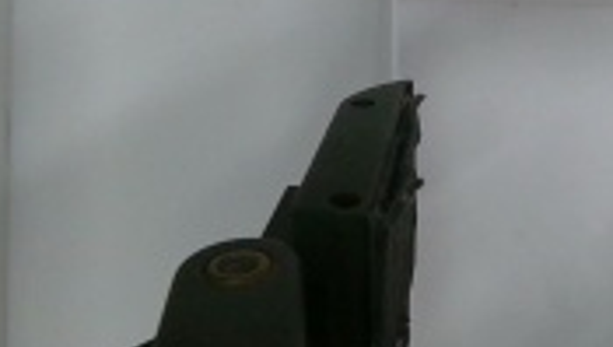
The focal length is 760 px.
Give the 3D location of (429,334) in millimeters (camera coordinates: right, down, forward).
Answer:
(26, 34, 163)

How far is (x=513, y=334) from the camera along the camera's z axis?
16.2cm

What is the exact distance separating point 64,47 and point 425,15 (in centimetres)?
7.2

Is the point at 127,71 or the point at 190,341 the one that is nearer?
the point at 190,341

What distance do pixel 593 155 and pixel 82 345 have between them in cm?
11.2

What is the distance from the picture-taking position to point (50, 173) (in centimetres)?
16.5

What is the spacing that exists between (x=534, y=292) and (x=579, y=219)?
0.02 metres

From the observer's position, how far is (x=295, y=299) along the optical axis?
0.07 m

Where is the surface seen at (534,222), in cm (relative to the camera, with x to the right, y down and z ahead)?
(4.9, 1.1, 16.0)

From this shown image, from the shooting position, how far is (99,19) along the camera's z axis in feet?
0.53

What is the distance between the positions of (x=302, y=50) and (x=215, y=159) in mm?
28

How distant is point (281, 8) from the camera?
0.524ft

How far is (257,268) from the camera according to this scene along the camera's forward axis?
0.07 meters

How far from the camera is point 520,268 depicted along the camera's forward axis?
0.527 feet

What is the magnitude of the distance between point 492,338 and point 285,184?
5.5 centimetres

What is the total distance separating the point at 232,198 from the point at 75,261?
0.03 meters

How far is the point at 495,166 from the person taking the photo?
15.9cm

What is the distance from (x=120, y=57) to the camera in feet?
0.53

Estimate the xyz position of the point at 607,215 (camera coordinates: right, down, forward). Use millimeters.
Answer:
(66, 10, 159)
